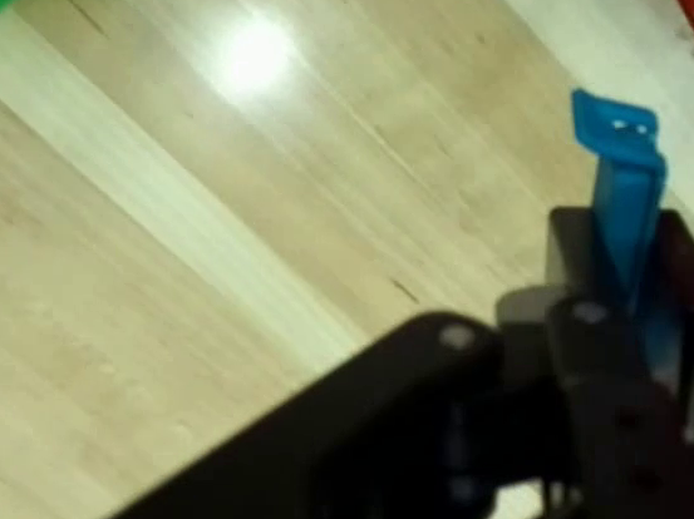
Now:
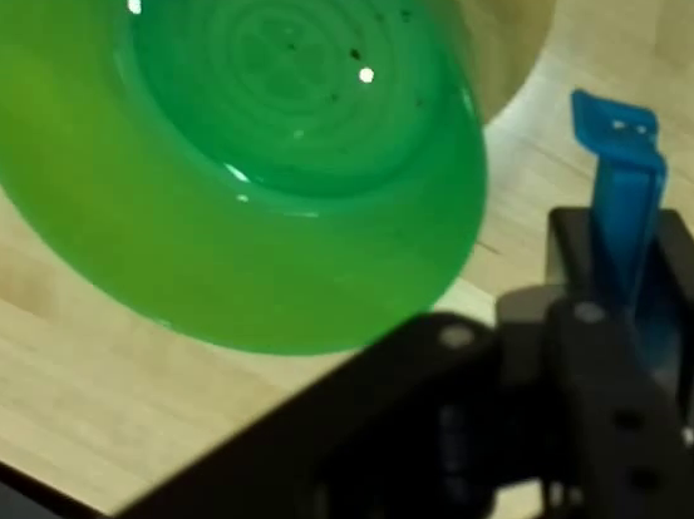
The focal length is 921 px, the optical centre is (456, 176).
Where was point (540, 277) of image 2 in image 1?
[140, 68]
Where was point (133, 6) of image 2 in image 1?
out of view
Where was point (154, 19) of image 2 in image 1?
out of view
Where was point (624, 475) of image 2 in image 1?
on the gripper
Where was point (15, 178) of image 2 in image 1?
out of view
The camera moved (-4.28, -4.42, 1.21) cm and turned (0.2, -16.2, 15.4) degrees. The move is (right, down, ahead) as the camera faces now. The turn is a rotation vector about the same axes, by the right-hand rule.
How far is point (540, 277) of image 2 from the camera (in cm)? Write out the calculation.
Same point in image 1: (140, 68)
Lens distortion: small
Without the rotation = (140, 68) rotated by (-0.2, 16.2, -15.4) degrees = (394, 126)
Shift in y = 126 − 277 = -151 px
Pixels from centre = 126 − 176 = -50 px
Depth = (focal length × move down − pixels from centre × move ahead) / shift = (921 × (-4.42) − (-50) × 1.21) / (-151) = (-4070.82 − (-60.5)) / (-151) = -4010.32 / (-151) = 26.6 cm
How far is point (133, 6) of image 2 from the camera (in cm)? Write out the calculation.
Same point in image 1: out of view, so can't triangulate
Estimated depth ≈ 24.2 cm
